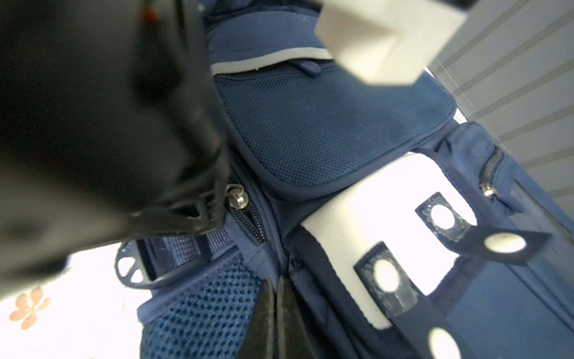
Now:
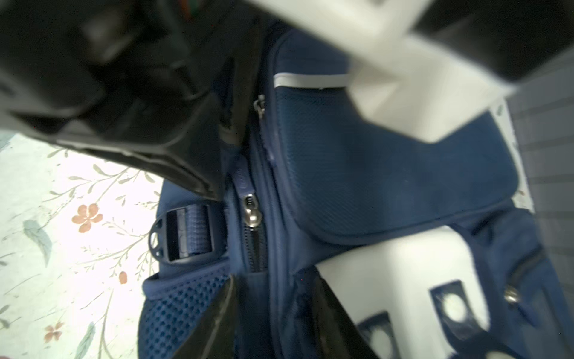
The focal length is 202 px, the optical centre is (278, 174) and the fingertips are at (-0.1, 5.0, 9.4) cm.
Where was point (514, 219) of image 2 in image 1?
[464, 131]
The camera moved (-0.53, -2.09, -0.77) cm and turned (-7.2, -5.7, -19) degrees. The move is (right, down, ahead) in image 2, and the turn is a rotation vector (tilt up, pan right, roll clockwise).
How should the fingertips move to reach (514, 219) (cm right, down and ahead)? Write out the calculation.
In image 1: (464, 131)
Lens distortion: small, but non-square pixels can throw off triangulation
Estimated depth: about 15.8 cm
Right of the camera: about 18.6 cm
Down from the camera: about 3.3 cm
Offset = (right, down, depth) - fingertips = (18.6, 3.3, 15.8) - (-0.1, 5.0, 9.4) = (18.7, -1.7, 6.4) cm
If I closed now, would that point be between the fingertips? no
